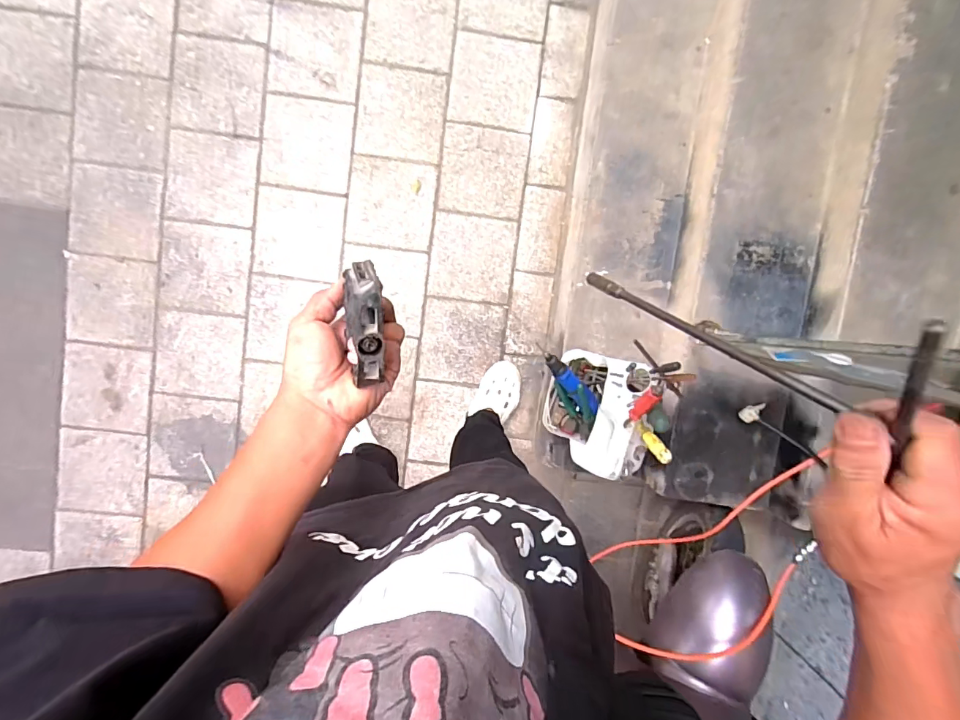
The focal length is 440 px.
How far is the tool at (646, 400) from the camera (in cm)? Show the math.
Edges: (628, 419), (662, 387)
Real span parallel to the image plane ~ 8.3 cm
Apparent span = sqrt((662 - 628)**2 + (419 - 387)**2) = 47 px
Depth = focal length * real span / apparent span = 440 * 8.3 / 47 = 77.7 cm
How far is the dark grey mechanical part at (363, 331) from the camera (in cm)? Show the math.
Edges: (360, 261), (368, 386)
Real span parallel to the image plane ~ 10.0 cm
Apparent span = sqrt((368 - 360)**2 + (386 - 261)**2) = 125 px
Depth = focal length * real span / apparent span = 440 * 10.0 / 125 = 35.2 cm
